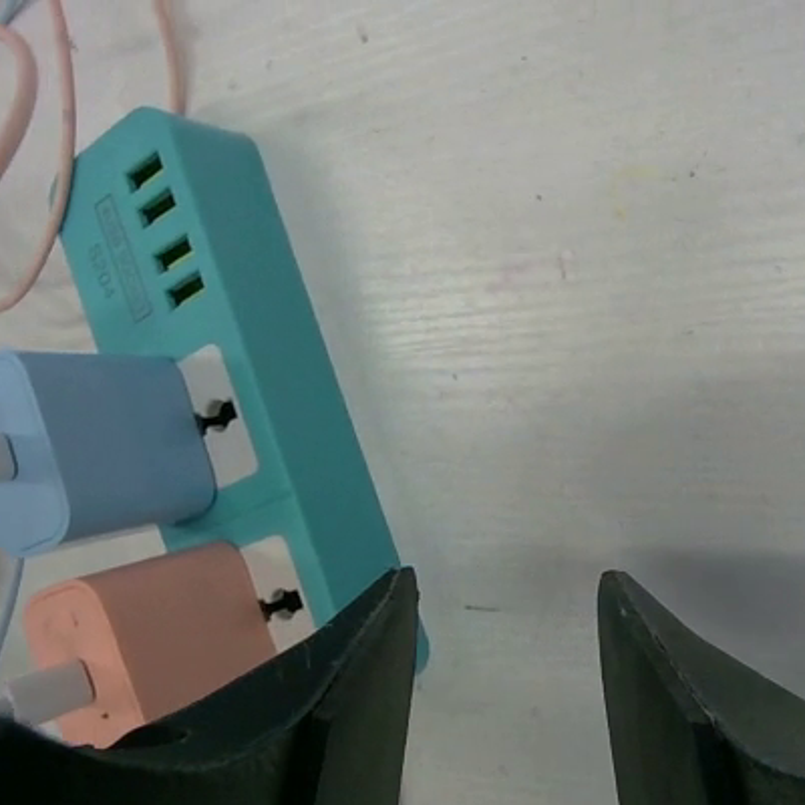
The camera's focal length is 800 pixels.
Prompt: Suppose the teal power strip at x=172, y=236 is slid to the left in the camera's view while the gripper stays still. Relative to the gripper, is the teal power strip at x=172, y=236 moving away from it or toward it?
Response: away from it

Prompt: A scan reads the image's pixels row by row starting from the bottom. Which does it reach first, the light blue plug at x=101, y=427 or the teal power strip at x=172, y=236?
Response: the light blue plug

